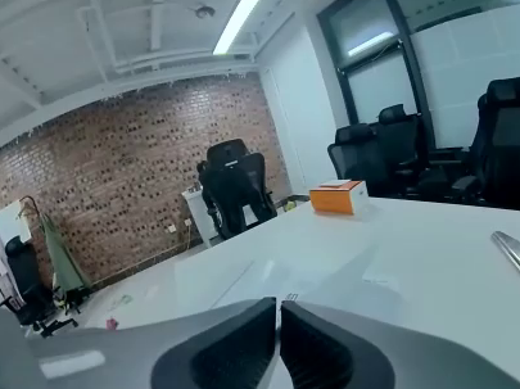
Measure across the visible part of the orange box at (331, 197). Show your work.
Real size ≈ 17.0 cm
Opposite edges: (310, 197), (367, 197)
Size in the image = 367 - 310 = 57 px
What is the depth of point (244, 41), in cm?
239.5
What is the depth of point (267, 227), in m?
0.589
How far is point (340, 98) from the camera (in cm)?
219.4
